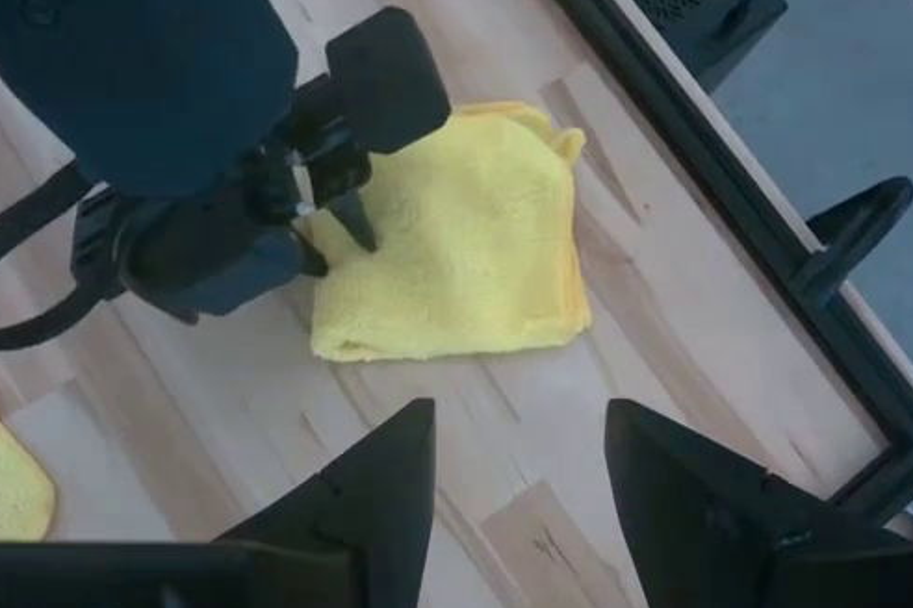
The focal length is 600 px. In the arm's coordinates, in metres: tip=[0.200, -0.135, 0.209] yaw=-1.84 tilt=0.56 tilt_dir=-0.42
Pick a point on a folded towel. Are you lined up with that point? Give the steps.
Folded towel: at (462, 240)
Spot straight below the gripper: (443, 432)
Gap right in the picture ≈ 0.007 m
Gap up in the picture ≈ 0.105 m
Picture right, in the arm's axes = (cos(yaw), sin(yaw)) = (cos(-1.84), sin(-1.84)) = (-0.266, -0.964)
Picture up, in the arm's axes = (-sin(yaw), cos(yaw)) = (0.964, -0.266)
Move = gap right × picture right + gap up × picture up = 0.007 × (-0.266, -0.964) + 0.105 × (0.964, -0.266) = (0.099, -0.035) m
Target = tip + move = (0.200, -0.135) + (0.099, -0.035) = (0.299, -0.170) m
Length of the move = √(0.099² + (-0.035)²) = 0.105 m
Lined up (within 0.02 m)? 0.105 ≥ 0.02, so no
